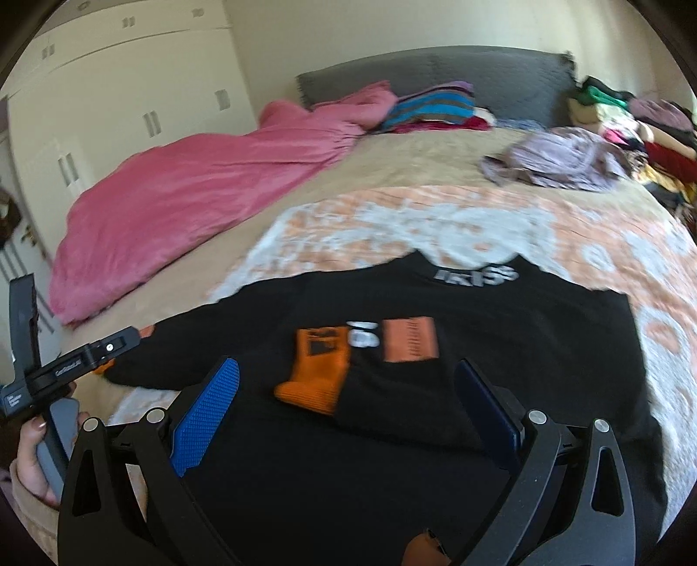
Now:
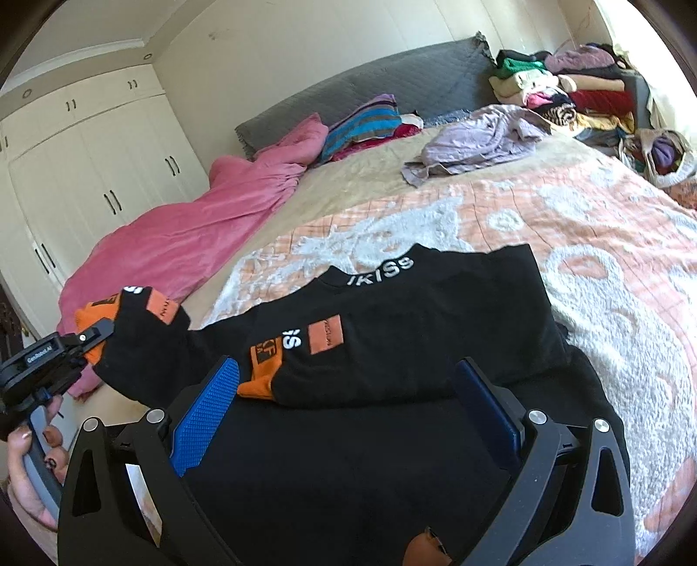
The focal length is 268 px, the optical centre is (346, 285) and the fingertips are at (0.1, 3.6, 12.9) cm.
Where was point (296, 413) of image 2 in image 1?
[362, 444]
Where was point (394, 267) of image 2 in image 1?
[495, 274]
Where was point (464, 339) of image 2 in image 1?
[571, 388]
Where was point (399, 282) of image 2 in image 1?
[502, 296]
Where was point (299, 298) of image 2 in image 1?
[369, 278]
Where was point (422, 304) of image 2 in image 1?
[530, 332]
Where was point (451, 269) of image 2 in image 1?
[558, 297]
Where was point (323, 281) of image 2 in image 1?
[404, 265]
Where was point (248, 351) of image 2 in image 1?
[292, 333]
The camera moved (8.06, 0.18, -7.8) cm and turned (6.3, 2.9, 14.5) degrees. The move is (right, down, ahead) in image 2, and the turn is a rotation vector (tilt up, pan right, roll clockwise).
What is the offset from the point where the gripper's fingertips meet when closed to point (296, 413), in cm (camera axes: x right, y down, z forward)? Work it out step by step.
Same point in image 1: (362, 444)
Lens distortion: too large to triangulate
Estimated depth ≈ 23.1 cm
Right of the camera ≈ -4.8 cm
Down from the camera ≈ 12.2 cm
From the fingertips = (right, down, depth) - fingertips = (-4.8, 12.2, 23.1) - (0.1, 3.6, 12.9) = (-4.9, 8.6, 10.2) cm
Is that point where the fingertips would close? no
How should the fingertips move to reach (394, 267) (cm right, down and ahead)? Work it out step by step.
Same point in image 1: (495, 274)
Lens distortion: too large to triangulate
Estimated depth ≈ 34.5 cm
Right of the camera = (x - centre x) · depth / focal length = (394 - 346) · 34.5 / 268 = 6.2 cm
Down from the camera = (y - centre y) · depth / focal length = (267 - 285) · 34.5 / 268 = -2.3 cm
From the fingertips = (right, down, depth) - fingertips = (6.2, -2.3, 34.5) - (0.1, 3.6, 12.9) = (6.1, -5.9, 21.6) cm
Is that point where the fingertips would close? no
